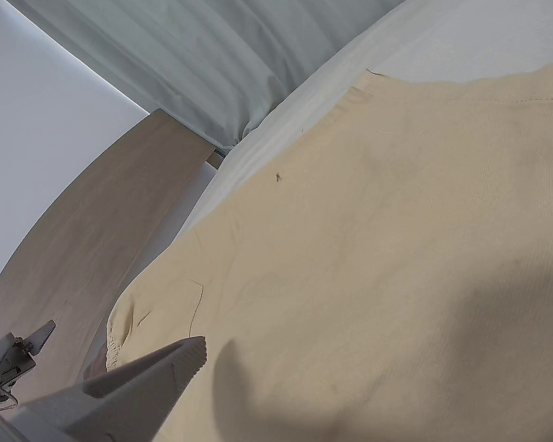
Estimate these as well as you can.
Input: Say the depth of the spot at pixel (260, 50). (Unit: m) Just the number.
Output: 0.910
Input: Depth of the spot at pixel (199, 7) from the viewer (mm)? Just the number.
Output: 804
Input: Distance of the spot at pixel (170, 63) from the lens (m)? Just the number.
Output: 1.024
